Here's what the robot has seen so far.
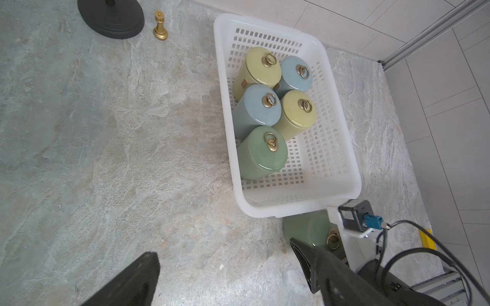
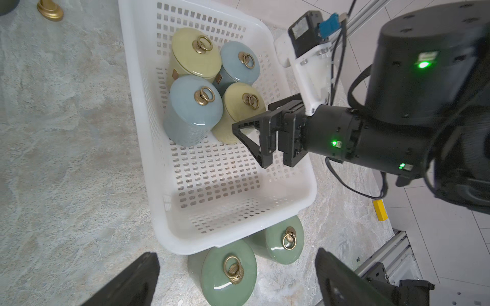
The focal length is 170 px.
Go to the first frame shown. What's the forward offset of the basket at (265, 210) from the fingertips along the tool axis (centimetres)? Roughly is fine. That'd be 13 cm.
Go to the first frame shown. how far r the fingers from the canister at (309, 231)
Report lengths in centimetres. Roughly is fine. Around 24 cm to the canister at (309, 231).
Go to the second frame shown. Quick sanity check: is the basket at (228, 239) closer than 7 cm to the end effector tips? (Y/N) N
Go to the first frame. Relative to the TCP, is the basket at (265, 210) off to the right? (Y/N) Y
